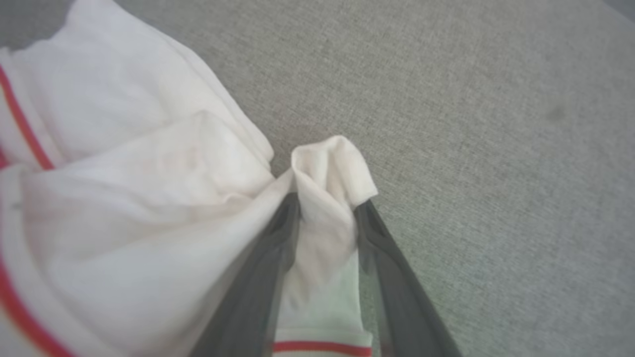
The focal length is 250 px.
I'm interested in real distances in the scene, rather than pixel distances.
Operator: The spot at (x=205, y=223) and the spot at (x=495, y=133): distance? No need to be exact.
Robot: 13 cm
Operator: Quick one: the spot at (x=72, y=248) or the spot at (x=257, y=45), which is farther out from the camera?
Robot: the spot at (x=257, y=45)
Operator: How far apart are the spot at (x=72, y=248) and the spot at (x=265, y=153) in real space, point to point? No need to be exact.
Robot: 8 cm
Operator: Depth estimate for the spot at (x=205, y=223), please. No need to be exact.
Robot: 9 cm
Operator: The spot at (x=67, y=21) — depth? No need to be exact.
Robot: 10 cm
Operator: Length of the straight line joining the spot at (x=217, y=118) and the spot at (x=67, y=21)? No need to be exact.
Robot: 8 cm
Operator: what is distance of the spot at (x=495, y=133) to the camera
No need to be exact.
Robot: 11 cm
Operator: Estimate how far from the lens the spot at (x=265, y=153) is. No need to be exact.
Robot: 10 cm
